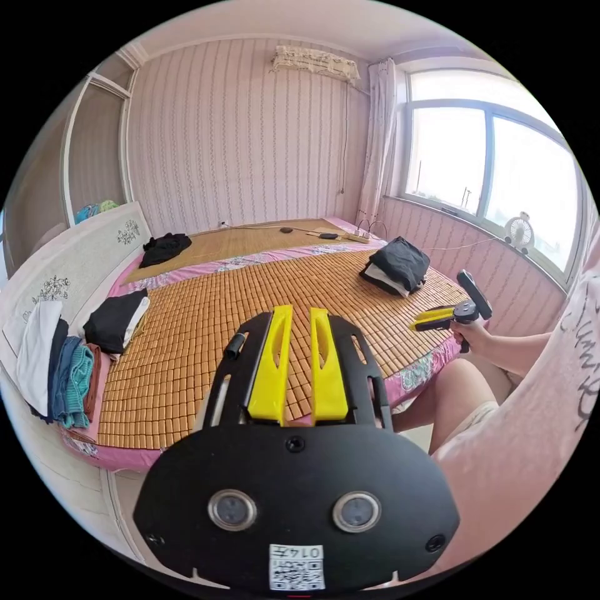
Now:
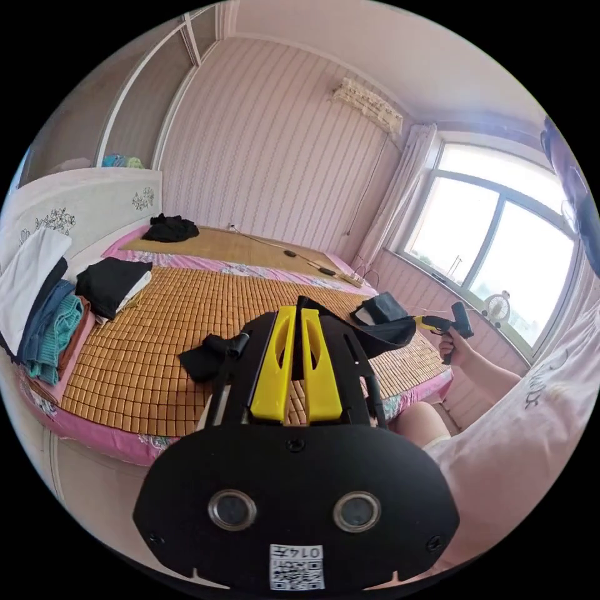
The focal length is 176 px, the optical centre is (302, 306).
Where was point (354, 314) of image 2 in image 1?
[364, 273]
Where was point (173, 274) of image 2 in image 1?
[171, 290]
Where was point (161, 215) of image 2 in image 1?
[151, 239]
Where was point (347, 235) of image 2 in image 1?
[342, 194]
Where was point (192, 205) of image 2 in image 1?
[178, 218]
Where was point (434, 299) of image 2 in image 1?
[451, 235]
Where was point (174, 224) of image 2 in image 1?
[165, 243]
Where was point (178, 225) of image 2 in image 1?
[169, 242]
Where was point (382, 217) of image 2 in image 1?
[371, 165]
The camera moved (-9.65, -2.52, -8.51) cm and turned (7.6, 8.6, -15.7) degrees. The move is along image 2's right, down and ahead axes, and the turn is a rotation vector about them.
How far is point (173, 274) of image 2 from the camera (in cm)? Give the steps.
Match in image 1: (171, 290)
Lens distortion: too large to triangulate
Depth ≈ 81.8 cm
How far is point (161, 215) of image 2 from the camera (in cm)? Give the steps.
Match in image 1: (151, 239)
Lens distortion: too large to triangulate
Depth ≈ 128.3 cm
